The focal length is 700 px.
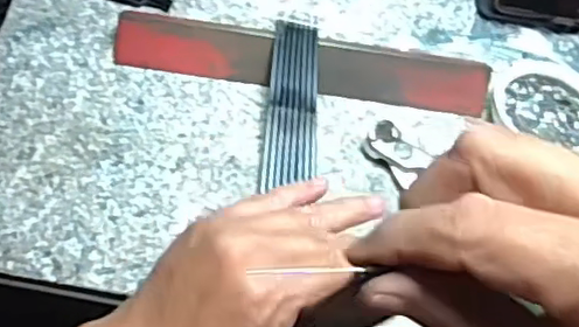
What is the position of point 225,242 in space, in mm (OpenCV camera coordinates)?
(-27, 32, 287)

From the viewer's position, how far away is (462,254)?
7.15 inches

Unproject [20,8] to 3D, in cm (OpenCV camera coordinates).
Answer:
(-20.0, -11.5, 49.6)

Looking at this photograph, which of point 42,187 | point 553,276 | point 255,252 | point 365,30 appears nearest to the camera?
point 553,276

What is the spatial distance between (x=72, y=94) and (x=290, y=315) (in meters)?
0.264

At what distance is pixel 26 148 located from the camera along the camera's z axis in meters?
0.443

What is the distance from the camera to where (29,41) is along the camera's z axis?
48.3 cm

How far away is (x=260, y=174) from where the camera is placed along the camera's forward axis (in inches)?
17.81

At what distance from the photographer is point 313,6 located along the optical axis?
1.751 feet

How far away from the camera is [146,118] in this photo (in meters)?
0.466

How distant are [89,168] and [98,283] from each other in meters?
0.077

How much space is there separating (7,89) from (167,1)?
5.28 inches

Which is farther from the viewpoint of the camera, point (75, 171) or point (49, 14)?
point (49, 14)

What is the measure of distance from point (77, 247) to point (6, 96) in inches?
4.85

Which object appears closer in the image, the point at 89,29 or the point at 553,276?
the point at 553,276

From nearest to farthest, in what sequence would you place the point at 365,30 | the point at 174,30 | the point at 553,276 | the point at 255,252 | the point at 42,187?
the point at 553,276
the point at 255,252
the point at 42,187
the point at 174,30
the point at 365,30

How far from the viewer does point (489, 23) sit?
1.806 feet

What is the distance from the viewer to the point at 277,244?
0.292 metres

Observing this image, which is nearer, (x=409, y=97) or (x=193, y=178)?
(x=193, y=178)

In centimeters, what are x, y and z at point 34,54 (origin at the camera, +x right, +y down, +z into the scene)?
(-18.2, -7.7, 47.9)

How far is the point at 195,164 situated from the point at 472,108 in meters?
0.198

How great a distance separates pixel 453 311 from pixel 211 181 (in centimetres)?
27.3

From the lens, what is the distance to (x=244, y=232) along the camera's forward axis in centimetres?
29.4
